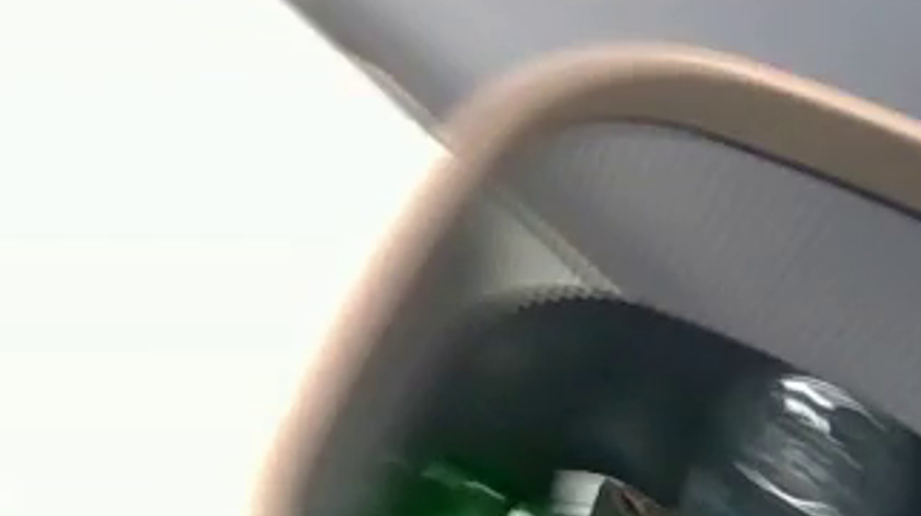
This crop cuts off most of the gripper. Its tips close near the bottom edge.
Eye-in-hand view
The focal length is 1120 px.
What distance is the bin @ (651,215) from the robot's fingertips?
26.0 centimeters
